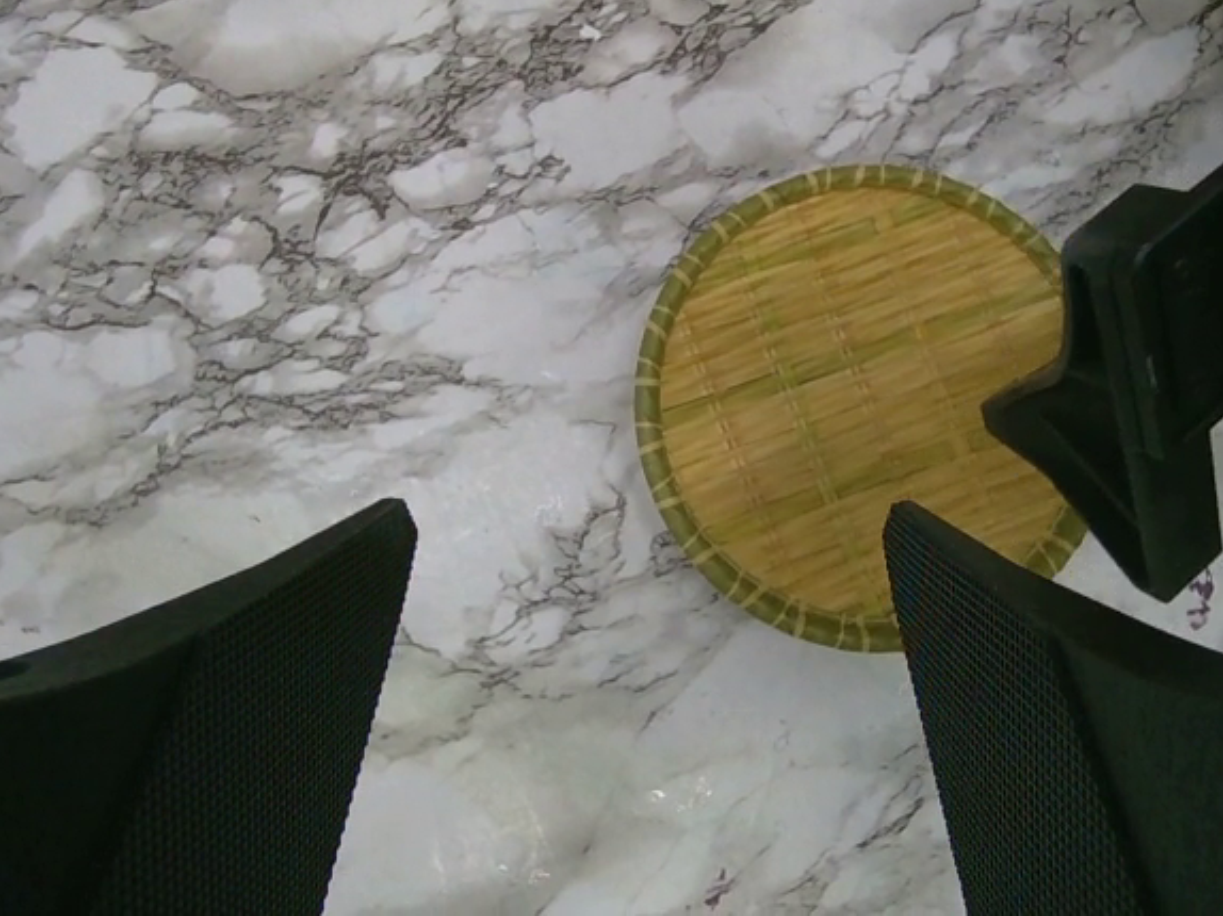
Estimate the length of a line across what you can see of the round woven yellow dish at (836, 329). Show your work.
Physical span: about 17.5 cm
Edges: (831, 168), (874, 650)
Span in pixels = sqrt((874 - 831)^2 + (650 - 168)^2) = 484 px
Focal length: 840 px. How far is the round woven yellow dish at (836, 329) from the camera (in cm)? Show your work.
Depth = focal length * physical span / span in pixels = 840 * 17.5 / 484 = 30.4 cm
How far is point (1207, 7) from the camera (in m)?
0.35
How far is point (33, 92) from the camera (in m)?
0.32
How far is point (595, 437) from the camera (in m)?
0.32
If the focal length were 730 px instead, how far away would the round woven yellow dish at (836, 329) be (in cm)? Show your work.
Depth = focal length * physical span / span in pixels = 730 * 17.5 / 484 = 26.4 cm
